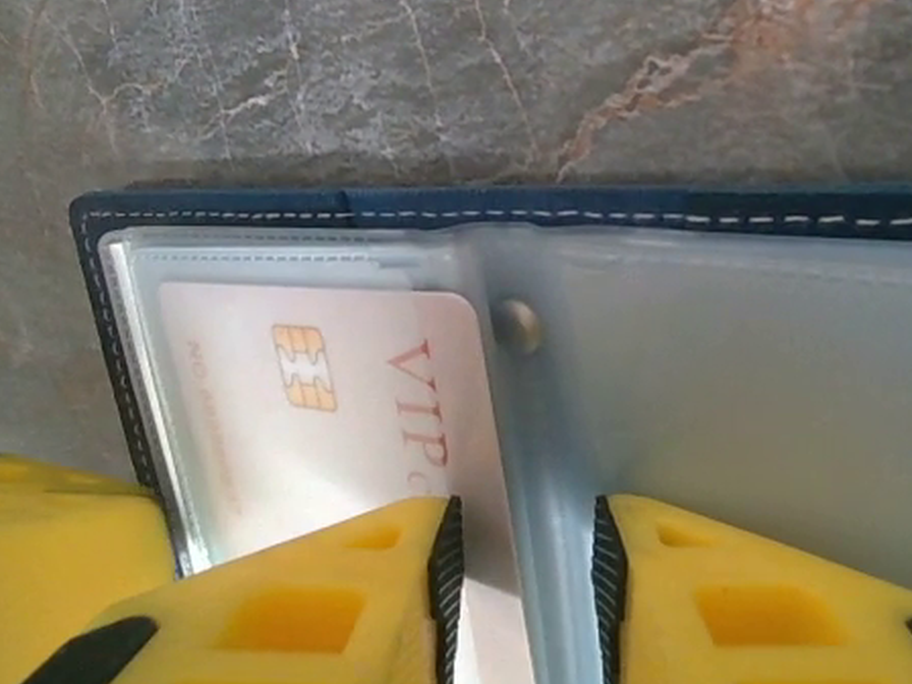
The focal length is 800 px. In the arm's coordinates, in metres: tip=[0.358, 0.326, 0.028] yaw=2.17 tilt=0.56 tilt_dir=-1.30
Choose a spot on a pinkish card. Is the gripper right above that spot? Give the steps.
Pinkish card: at (324, 391)
Where the gripper would land: (542, 515)
Error right in the picture ≈ -0.031 m
Error up in the picture ≈ 0.009 m
Picture right, in the arm's axes = (cos(yaw), sin(yaw)) = (cos(2.17), sin(2.17)) = (-0.564, 0.826)
Picture up, in the arm's axes = (-sin(yaw), cos(yaw)) = (-0.826, -0.564)
Move = error right × picture right + error up × picture up = -0.031 × (-0.564, 0.826) + 0.009 × (-0.826, -0.564) = (0.010, -0.031) m
New position = tip + move = (0.358, 0.326) + (0.010, -0.031) = (0.368, 0.295) m
Distance to move = √(0.010² + (-0.031)²) = 0.033 m
Lined up (within 0.02 m)? 0.033 ≥ 0.02, so no
